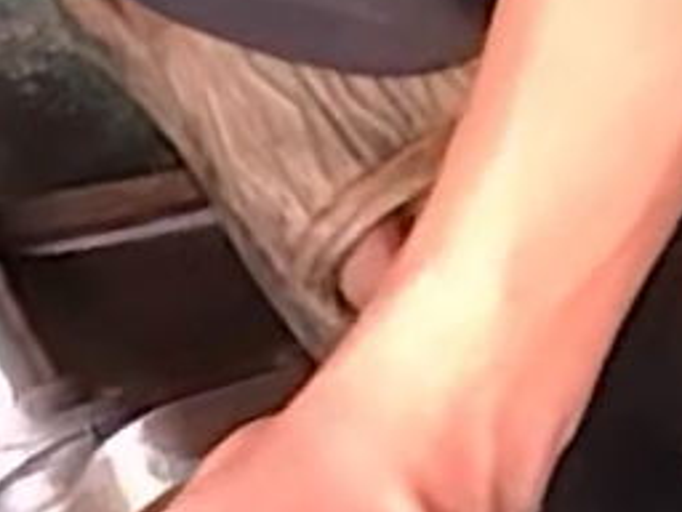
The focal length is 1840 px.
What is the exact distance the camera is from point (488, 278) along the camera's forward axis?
353 mm

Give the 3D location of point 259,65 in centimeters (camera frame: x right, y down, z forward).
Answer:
(-2.2, -5.2, 50.2)

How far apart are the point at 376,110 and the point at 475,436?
0.154 metres

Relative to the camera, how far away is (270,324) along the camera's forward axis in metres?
0.539

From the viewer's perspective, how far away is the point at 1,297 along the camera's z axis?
0.507 metres

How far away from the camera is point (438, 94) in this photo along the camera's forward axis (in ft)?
1.675

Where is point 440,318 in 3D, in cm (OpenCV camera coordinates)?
(1.9, 1.2, 35.9)

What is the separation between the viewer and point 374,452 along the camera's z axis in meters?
0.364

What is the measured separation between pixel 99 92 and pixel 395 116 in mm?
199

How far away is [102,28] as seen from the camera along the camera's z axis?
581 millimetres

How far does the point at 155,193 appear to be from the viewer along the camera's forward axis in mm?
557

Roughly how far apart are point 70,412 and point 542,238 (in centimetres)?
17.8

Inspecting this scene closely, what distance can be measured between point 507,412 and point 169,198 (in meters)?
0.206

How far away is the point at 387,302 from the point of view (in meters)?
0.365

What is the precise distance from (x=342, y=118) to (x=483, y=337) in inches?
6.13

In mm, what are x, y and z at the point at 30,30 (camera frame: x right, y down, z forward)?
(-116, -84, 687)

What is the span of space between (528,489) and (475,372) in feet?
0.110

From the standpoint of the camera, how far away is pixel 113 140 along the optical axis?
26.35 inches
